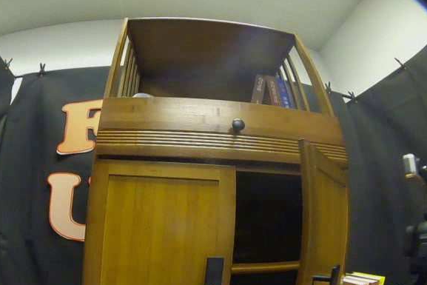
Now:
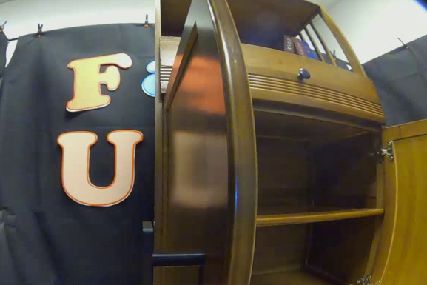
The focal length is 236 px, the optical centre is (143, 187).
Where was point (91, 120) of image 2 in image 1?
[77, 163]
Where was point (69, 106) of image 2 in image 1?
[59, 149]
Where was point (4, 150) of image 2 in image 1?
[2, 183]
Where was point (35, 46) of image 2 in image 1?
[37, 86]
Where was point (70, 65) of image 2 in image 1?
[64, 108]
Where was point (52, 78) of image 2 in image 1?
[49, 119]
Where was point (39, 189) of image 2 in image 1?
[31, 221]
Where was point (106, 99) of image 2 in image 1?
[91, 144]
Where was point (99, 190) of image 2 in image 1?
[79, 227]
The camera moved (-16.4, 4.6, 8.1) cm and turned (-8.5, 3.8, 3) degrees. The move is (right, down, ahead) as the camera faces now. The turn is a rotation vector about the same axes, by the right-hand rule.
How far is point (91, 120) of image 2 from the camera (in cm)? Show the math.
Match in image 1: (77, 163)
Lens distortion: too large to triangulate
Depth: about 87.6 cm
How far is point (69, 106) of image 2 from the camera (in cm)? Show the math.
Match in image 1: (59, 149)
Lens distortion: too large to triangulate
Depth: about 88.4 cm
